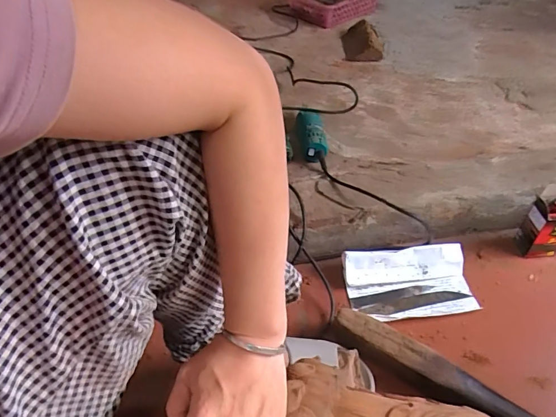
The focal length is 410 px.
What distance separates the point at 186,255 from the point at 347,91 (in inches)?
34.92

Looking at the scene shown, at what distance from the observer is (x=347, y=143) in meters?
0.932

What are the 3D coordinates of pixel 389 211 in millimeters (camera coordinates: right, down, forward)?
(200, 4, 720)

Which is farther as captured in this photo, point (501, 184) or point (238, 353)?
point (501, 184)

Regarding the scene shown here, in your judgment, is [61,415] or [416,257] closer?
[61,415]

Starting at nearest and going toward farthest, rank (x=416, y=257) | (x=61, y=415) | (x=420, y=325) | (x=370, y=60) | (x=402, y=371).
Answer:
(x=61, y=415) → (x=402, y=371) → (x=420, y=325) → (x=416, y=257) → (x=370, y=60)

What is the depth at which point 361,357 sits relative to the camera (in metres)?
0.595

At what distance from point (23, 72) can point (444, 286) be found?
0.685 m

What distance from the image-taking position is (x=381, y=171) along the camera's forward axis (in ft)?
2.627

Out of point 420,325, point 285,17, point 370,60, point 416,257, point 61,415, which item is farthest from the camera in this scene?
point 285,17

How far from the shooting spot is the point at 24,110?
0.642ft

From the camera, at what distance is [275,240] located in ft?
1.060

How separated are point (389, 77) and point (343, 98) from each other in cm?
24.1

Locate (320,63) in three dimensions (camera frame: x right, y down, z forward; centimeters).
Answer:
(14.0, -46.8, 131.8)

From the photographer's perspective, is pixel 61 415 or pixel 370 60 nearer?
pixel 61 415

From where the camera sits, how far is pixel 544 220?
2.263 feet

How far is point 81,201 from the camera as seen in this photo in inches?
10.36

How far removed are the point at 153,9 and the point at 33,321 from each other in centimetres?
21.5

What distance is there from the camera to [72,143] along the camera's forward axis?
249 millimetres

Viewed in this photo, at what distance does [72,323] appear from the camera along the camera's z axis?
0.976 ft

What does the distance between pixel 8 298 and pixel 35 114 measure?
144mm

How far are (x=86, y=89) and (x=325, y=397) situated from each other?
0.304m

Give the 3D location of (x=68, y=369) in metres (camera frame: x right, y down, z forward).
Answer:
(-0.150, 0.116, 0.312)
